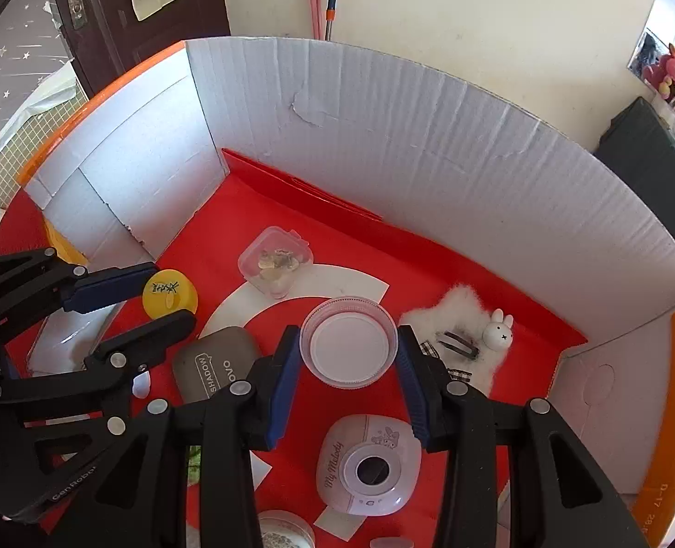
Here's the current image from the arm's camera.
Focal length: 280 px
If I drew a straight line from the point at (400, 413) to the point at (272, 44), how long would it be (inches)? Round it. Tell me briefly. Taking depth into account, the point at (400, 413) and the point at (272, 44) are 7 inches apart.
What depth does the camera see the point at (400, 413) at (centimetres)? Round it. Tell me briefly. The point at (400, 413) appears at a camera distance of 13 centimetres.
